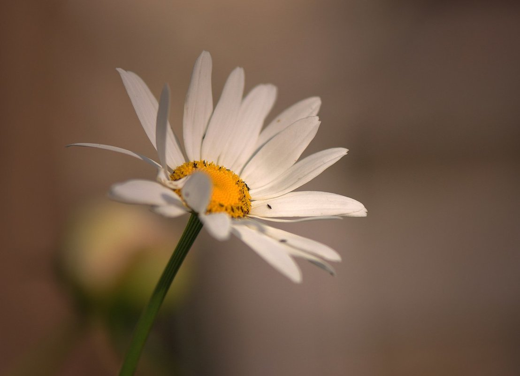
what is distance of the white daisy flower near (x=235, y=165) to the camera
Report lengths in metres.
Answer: 0.128 m
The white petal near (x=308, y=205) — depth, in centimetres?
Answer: 11.7 cm
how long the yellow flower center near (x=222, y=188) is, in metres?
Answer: 0.015 m
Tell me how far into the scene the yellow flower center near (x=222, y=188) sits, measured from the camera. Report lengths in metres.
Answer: 0.117 m
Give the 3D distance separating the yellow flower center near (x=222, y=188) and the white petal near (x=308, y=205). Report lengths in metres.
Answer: 0.016 m
